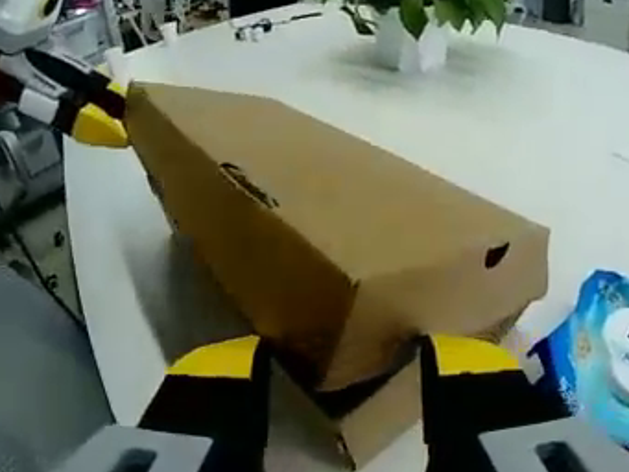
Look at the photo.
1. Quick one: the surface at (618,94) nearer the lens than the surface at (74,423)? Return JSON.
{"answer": false}
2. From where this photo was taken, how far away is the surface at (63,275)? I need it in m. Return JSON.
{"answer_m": 1.514}
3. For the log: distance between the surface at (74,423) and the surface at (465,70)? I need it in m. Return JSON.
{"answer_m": 0.764}
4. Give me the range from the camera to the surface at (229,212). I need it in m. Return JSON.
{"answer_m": 0.132}
